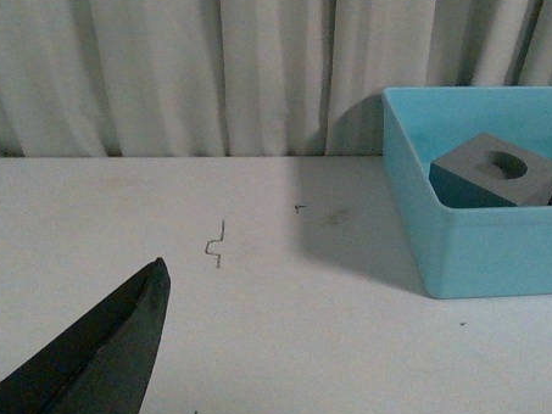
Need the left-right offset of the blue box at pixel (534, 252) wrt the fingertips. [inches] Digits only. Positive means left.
-6.7
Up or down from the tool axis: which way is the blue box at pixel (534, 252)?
down
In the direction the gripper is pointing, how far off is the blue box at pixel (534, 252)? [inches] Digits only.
8.8
